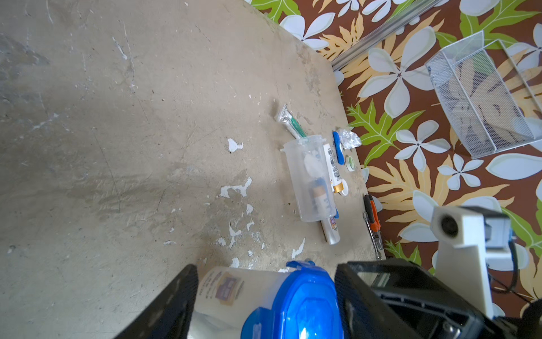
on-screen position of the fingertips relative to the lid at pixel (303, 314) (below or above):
above
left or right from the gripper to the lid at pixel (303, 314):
right
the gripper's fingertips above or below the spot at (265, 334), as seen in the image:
above
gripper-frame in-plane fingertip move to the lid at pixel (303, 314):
right: 0.023 meters, down: 0.054 meters
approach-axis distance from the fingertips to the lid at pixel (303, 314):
0.011 meters
